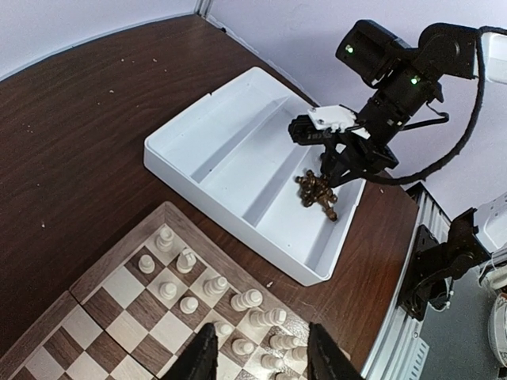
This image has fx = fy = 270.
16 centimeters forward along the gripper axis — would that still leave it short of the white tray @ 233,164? Yes.
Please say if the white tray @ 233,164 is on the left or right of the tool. That's left.
